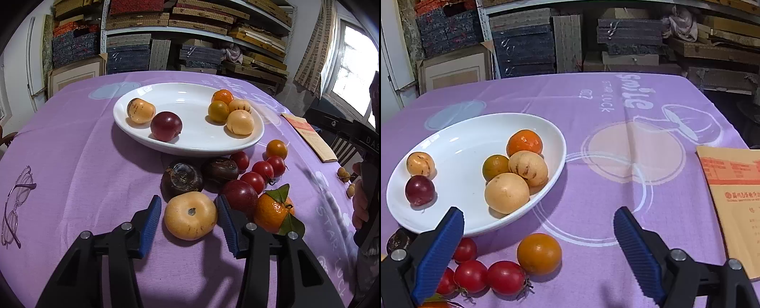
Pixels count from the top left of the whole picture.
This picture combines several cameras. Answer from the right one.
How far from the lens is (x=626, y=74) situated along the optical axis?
62.2 centimetres

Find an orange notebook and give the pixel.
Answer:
(753,210)

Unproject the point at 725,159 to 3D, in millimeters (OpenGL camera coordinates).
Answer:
(242, -8, -279)

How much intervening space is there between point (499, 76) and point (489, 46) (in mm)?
232

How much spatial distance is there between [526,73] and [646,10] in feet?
3.03

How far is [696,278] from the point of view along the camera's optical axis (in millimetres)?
61

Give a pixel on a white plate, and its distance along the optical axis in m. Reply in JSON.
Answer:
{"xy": [405, 214], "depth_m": 0.204}

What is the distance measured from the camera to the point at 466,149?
0.34 meters

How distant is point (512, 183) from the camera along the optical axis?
0.710ft

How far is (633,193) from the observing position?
0.823 feet

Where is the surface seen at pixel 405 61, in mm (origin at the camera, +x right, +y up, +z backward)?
(-1202, 709, -1195)

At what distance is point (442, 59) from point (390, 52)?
0.42 metres

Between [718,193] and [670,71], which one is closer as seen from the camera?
[718,193]

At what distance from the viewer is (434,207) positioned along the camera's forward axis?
0.776 feet

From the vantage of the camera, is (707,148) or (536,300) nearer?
(536,300)

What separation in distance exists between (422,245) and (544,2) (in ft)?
4.50

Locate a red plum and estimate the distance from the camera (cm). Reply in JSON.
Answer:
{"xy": [419, 190], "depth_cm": 22.2}

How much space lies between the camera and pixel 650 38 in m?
1.14

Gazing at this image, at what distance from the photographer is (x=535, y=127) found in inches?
13.58

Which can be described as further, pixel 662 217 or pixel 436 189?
pixel 436 189
